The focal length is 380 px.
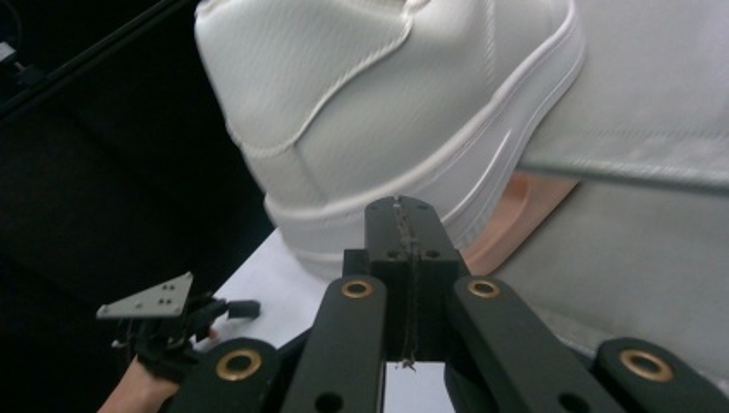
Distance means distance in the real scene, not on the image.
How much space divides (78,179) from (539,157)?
4.139ft

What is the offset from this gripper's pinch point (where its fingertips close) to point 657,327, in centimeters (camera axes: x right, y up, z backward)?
(19.7, -7.9, -14.7)

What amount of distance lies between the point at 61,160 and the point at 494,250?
3.898 feet

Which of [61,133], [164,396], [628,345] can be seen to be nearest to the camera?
[628,345]

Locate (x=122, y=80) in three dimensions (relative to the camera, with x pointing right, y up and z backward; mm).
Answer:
(-705, 369, -1085)

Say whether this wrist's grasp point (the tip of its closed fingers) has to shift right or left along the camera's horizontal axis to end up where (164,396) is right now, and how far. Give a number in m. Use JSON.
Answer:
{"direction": "left", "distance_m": 0.217}

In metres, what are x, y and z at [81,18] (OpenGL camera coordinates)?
(-0.724, 0.482, -0.952)

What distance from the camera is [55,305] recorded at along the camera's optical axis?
105.0 cm

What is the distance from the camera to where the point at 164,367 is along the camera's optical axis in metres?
0.379

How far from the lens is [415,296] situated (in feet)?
0.262

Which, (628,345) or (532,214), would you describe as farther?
(532,214)

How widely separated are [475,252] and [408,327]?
28.5cm

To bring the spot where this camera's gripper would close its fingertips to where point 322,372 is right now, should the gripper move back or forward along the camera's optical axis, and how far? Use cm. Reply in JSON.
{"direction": "back", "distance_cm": 6.0}

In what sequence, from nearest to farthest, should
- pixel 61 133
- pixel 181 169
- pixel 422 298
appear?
pixel 422 298
pixel 61 133
pixel 181 169

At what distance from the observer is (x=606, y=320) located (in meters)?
0.278

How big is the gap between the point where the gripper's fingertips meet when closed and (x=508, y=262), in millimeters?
279

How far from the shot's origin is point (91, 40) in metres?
0.969

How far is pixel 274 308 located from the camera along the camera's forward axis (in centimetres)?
48.7

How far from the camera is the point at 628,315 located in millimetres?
274

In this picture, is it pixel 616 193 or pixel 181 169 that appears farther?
pixel 181 169

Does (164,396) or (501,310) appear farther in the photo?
(164,396)

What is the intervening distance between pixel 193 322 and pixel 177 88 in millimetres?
987

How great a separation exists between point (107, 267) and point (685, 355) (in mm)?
1326

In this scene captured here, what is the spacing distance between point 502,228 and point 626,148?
0.210 meters

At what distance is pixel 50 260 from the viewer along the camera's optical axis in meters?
1.033

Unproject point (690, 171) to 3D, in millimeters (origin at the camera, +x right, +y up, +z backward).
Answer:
(111, 12, -126)

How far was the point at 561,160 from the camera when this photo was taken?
0.158 metres
